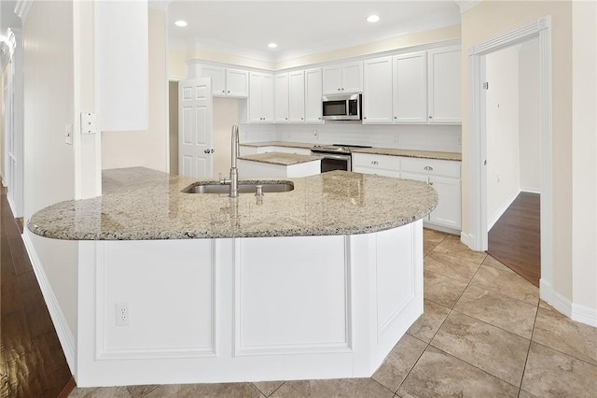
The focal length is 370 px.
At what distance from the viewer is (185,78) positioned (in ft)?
19.6

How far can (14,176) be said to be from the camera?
5621mm

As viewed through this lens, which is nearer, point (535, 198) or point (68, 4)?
point (68, 4)

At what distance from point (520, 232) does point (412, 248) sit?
3021mm

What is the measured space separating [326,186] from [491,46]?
7.39 ft

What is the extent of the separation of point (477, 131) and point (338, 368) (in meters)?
2.87

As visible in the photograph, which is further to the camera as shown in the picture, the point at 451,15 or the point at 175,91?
the point at 175,91

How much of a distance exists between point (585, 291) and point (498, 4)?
96.4 inches

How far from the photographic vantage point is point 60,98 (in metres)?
2.28

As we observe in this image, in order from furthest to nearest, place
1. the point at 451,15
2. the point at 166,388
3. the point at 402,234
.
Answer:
the point at 451,15, the point at 402,234, the point at 166,388

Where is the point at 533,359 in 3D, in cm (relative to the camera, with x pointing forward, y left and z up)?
(206, -130, -88)

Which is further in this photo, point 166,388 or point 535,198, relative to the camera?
point 535,198

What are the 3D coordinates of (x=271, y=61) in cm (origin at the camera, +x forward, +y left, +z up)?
(690, 49, 255)

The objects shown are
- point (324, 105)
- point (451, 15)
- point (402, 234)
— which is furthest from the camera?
point (324, 105)

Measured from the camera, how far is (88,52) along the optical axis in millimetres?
1967

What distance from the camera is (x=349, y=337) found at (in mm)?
1867

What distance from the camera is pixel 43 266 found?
10.4 feet

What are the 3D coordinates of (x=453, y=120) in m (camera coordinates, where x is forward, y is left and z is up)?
(4.54, -1.89, 0.95)

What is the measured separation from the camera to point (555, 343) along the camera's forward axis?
222 cm

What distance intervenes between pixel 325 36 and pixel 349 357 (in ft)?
16.6

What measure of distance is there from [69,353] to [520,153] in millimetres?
7400

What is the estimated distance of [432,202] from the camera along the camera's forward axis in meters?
1.95

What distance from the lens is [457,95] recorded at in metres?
4.46
